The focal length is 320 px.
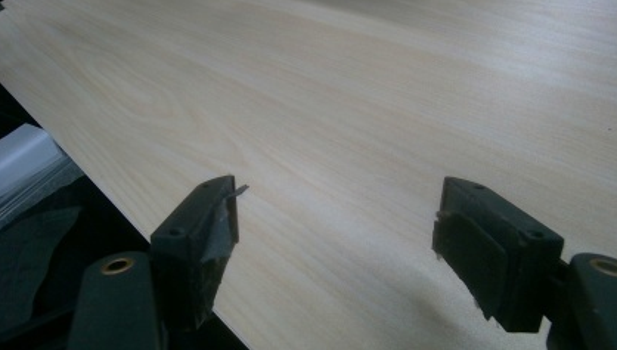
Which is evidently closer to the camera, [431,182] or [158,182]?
[431,182]

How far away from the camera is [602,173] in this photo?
13.8 centimetres

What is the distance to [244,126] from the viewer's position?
0.648ft

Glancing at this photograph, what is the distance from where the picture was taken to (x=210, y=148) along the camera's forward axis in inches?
7.58

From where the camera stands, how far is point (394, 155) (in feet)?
0.539

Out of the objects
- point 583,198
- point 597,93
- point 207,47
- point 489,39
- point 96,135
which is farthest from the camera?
point 207,47

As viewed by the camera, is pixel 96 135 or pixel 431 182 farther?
pixel 96 135

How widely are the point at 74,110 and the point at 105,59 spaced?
0.061 m

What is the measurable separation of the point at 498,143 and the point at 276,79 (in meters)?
0.138

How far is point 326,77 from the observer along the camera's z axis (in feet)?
0.680

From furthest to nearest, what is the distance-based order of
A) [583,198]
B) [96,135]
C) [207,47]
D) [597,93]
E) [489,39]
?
[207,47], [96,135], [489,39], [597,93], [583,198]

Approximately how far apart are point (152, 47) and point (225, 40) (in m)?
0.068

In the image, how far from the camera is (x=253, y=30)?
256 mm

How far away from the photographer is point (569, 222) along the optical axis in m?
0.130

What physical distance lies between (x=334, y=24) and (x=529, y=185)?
171 millimetres

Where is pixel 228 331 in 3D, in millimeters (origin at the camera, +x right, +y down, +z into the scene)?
(-34, 65, 134)

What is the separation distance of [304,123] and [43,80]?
25.3cm

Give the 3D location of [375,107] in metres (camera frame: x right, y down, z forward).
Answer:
(0.039, -0.039, 0.185)

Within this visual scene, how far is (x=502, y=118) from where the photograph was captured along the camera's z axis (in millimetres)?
164

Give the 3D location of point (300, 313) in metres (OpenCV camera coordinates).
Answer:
(-0.003, 0.057, 0.131)

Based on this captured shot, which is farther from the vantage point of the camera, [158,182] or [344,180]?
[158,182]

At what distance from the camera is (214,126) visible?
203 mm

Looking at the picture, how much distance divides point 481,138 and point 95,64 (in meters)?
0.307
